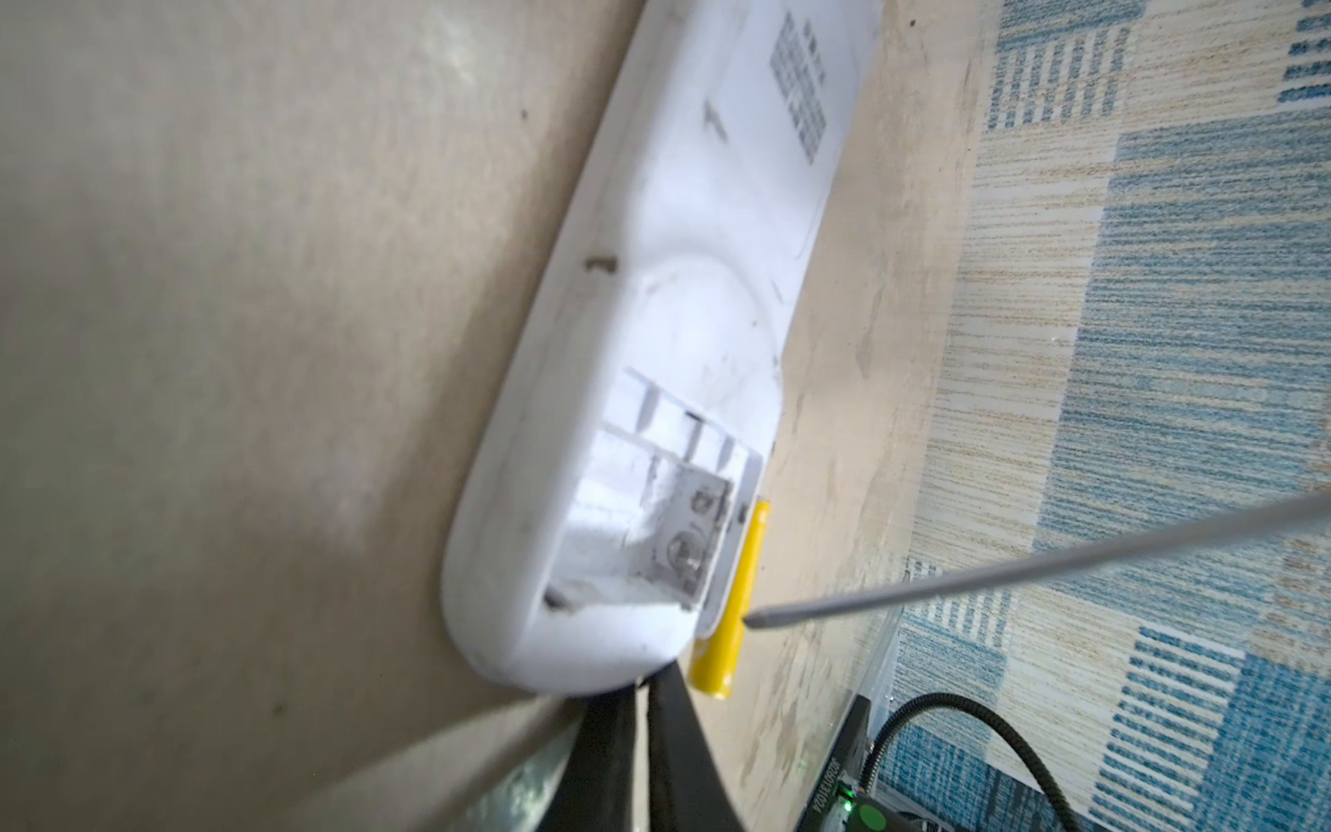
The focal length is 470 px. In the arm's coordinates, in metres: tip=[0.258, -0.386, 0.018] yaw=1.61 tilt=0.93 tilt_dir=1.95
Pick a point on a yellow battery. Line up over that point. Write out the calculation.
Yellow battery: at (714, 663)
Going straight down, the gripper lands at: (616, 659)
Error right in the image ≈ 0.018 m
Error up in the image ≈ -0.005 m
Image right, in the arm's axes = (cos(yaw), sin(yaw)) = (cos(1.61), sin(1.61)) = (-0.039, 0.999)
Image up, in the arm's axes = (-sin(yaw), cos(yaw)) = (-0.999, -0.039)
Move = error right · image right + error up · image up = 0.018 · (-0.039, 0.999) + (-0.005) · (-0.999, -0.039) = (0.004, 0.018) m
Target = tip + move = (0.258, -0.386) + (0.004, 0.018) = (0.262, -0.368) m
Length of the move = √(0.004² + 0.018²) = 0.018 m
Lined up before moving (within 0.02 m)? 0.018 < 0.02, so yes
